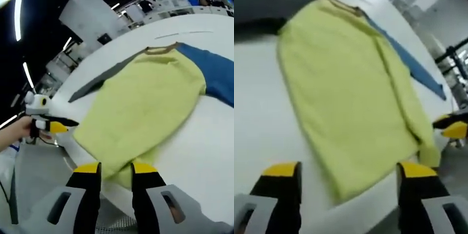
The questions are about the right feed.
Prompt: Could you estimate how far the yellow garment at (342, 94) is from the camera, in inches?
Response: around 7.4 inches

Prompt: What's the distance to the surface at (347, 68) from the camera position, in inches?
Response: around 8.4 inches

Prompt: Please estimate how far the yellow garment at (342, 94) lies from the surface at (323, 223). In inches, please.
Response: around 5.7 inches

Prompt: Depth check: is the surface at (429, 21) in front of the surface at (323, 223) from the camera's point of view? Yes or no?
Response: no

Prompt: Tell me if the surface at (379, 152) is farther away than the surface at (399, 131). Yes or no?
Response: no

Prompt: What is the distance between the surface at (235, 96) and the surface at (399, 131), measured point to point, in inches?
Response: around 8.6 inches

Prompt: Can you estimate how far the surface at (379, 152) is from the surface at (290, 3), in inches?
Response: around 10.5 inches

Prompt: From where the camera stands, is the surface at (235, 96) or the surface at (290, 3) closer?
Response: the surface at (235, 96)

